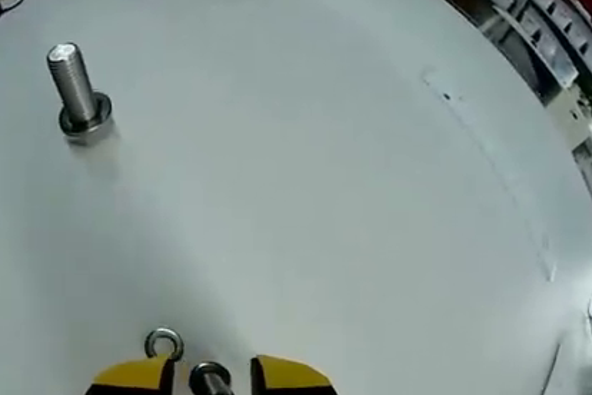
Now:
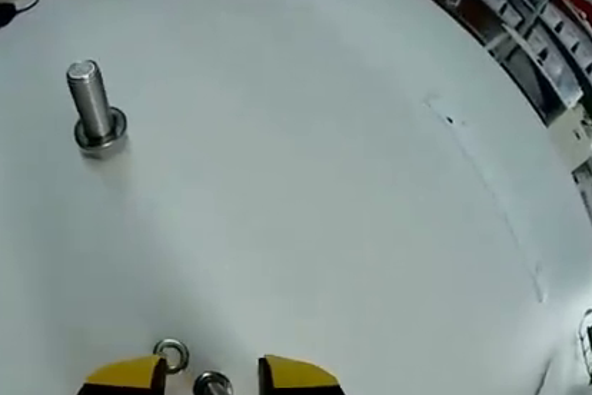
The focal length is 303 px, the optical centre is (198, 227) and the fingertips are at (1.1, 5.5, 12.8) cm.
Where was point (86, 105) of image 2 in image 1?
[68, 88]
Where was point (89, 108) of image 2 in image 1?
[71, 91]
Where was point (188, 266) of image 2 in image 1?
[180, 252]
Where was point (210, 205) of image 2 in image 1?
[201, 188]
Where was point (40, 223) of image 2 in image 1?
[27, 215]
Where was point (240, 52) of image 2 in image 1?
[229, 36]
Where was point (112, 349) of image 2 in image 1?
[104, 343]
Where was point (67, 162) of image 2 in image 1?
[54, 152]
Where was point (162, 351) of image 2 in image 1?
[156, 342]
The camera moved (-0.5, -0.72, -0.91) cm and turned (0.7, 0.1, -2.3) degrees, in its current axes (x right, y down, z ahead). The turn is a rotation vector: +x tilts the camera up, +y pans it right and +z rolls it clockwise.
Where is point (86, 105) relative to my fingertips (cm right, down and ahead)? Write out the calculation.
In image 1: (68, 88)
Lens distortion: too large to triangulate
Estimated depth ≈ 15.7 cm
Right of the camera ≈ -6.5 cm
Down from the camera ≈ -7.1 cm
From the fingertips = (right, down, depth) − fingertips = (-6.5, -7.1, 15.7) − (1.1, 5.5, 12.8) = (-7.6, -12.6, 2.9) cm
Between the fingers? no
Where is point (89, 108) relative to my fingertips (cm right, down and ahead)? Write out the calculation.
In image 1: (71, 91)
Lens distortion: too large to triangulate
Estimated depth ≈ 15.9 cm
Right of the camera ≈ -6.4 cm
Down from the camera ≈ -7.0 cm
From the fingertips = (right, down, depth) − fingertips = (-6.4, -7.0, 15.9) − (1.1, 5.5, 12.8) = (-7.5, -12.5, 3.1) cm
Between the fingers? no
